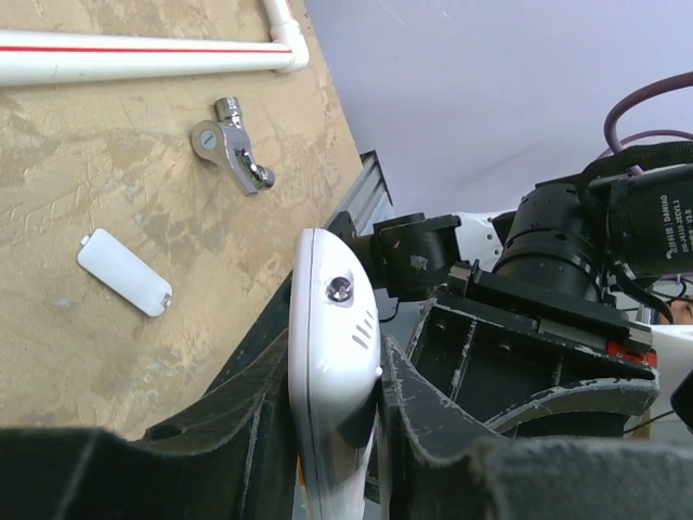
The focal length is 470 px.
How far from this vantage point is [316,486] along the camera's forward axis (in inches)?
4.25

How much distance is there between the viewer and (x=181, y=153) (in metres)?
0.353

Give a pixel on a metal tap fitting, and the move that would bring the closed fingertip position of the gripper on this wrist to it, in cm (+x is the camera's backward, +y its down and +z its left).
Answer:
(231,144), offset (-21.7, -11.5, 8.8)

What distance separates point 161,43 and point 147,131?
0.059 metres

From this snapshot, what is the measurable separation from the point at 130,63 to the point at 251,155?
12.5cm

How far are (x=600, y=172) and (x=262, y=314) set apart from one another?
0.281 m

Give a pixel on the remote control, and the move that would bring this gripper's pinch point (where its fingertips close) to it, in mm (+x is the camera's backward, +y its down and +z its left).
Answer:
(334, 325), offset (54, -12, 1)

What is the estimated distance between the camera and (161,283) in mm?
303

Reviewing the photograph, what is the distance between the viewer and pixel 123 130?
307mm

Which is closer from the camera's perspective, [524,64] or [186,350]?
[186,350]

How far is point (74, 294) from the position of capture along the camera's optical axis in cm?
25.5

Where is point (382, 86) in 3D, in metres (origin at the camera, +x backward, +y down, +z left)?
(-0.709, -0.265, -0.056)

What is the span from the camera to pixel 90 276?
26.5 centimetres

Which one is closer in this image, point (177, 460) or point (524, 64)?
point (177, 460)

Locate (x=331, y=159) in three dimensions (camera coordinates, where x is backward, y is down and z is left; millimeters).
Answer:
(-612, -131, 19)

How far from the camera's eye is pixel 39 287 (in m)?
0.239

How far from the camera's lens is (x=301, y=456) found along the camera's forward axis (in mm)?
101

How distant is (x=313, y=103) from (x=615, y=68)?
417mm

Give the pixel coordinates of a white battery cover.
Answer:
(123, 273)

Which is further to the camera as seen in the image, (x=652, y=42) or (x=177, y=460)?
(x=652, y=42)
